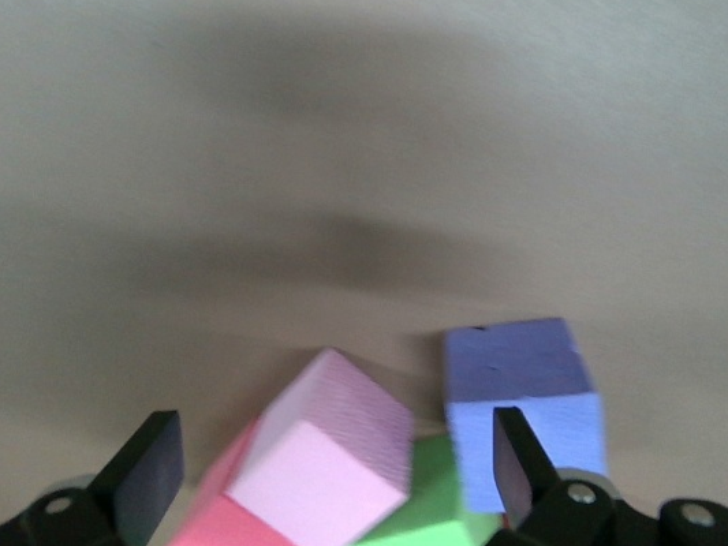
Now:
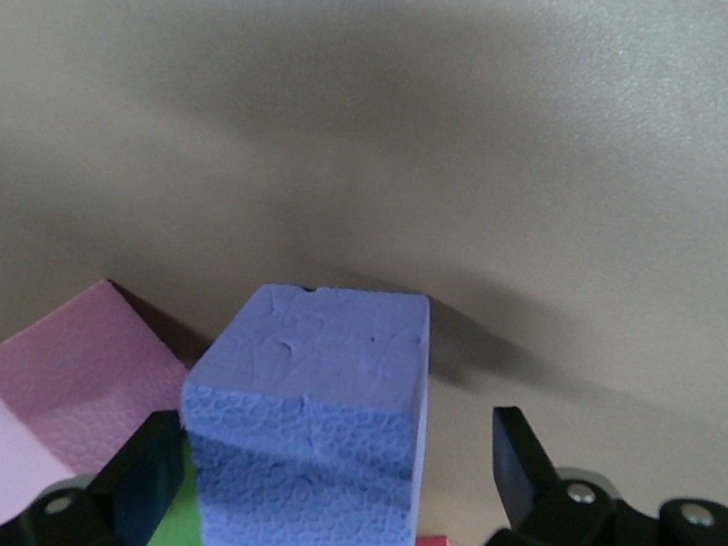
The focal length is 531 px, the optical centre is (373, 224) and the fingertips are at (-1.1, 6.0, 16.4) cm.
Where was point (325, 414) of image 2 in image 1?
[542, 406]
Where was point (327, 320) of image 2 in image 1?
[507, 346]
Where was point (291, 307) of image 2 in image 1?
[478, 343]
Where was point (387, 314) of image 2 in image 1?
[544, 335]
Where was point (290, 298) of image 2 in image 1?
[473, 337]
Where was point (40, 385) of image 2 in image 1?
[335, 422]
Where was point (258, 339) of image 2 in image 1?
[475, 367]
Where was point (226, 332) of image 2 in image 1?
[452, 367]
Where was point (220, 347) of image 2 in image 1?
[455, 376]
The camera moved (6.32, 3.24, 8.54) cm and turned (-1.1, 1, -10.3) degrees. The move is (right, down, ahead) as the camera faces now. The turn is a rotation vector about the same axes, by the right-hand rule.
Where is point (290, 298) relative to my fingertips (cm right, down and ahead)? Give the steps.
Same point in image 1: (473, 337)
Lens distortion: small
Corrected for the turn = (473, 337) rotated by (1.1, -1, 10.3) degrees = (442, 341)
Shift in x = 442 − 290 = 152 px
Pixels from centre = 442 − 373 = 69 px
Depth = (focal length × move right − pixels from centre × move ahead) ÷ shift = (531 × 6.32 − 69 × 8.54) ÷ 152 = (3355.92 − 589.26) ÷ 152 = 2766.66 ÷ 152 = 18.2 cm
Right of the camera = (x − centre x) × depth ÷ focal length = (290 − 373) × 18.2 ÷ 531 = -2.8 cm
Down from the camera = (y − centre y) × depth ÷ focal length = (298 − 224) × 18.2 ÷ 531 = 2.5 cm
Offset = (right, down, depth) − fingertips = (-2.8, 2.5, 18.2) − (-1.1, 6.0, 16.4) = (-1.7, -3.5, 1.8) cm
Between the fingers? no
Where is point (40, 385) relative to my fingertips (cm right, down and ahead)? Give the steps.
Same point in image 1: (335, 422)
Lens distortion: small
Corrected for the turn = (335, 422) rotated by (1.1, -1, 10.3) degrees = (292, 400)
Shift in x = 292 − 40 = 252 px
Pixels from centre = 292 − 373 = -81 px
Depth = (focal length × move right − pixels from centre × move ahead) ÷ shift = (531 × 6.32 − (-81) × 8.54) ÷ 252 = (3355.92 − (-691.74)) ÷ 252 = 4047.66 ÷ 252 = 16.1 cm
Right of the camera ≈ -10.2 cm
Down from the camera ≈ 5.0 cm
Offset = (right, down, depth) − fingertips = (-10.2, 5.0, 16.1) − (-1.1, 6.0, 16.4) = (-9.1, -1.0, -0.3) cm
Between the fingers? no
